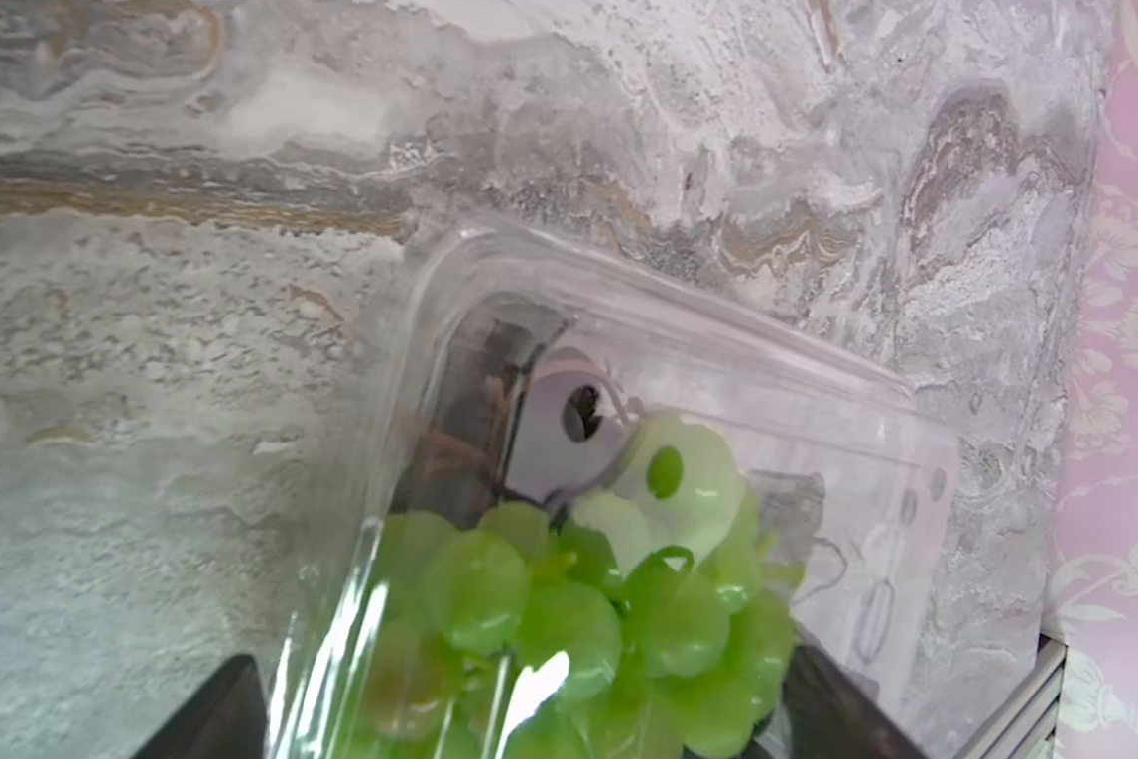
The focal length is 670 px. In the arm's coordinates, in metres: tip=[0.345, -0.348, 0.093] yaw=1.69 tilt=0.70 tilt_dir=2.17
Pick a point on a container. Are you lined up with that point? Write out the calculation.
Container: at (663, 377)
Going straight down, the gripper lands at: (331, 488)
Gap right in the picture ≈ 0.110 m
Gap up in the picture ≈ 0.007 m
Picture right, in the arm's axes = (cos(yaw), sin(yaw)) = (cos(1.69), sin(1.69)) = (-0.119, 0.993)
Picture up, in the arm's axes = (-sin(yaw), cos(yaw)) = (-0.993, -0.119)
Move = gap right × picture right + gap up × picture up = 0.110 × (-0.119, 0.993) + 0.007 × (-0.993, -0.119) = (-0.020, 0.108) m
Goal = tip + move = (0.345, -0.348) + (-0.020, 0.108) = (0.325, -0.240) m
Length of the move = √((-0.020)² + 0.108²) = 0.110 m
Lined up (within 0.02 m)? 0.110 ≥ 0.02, so no
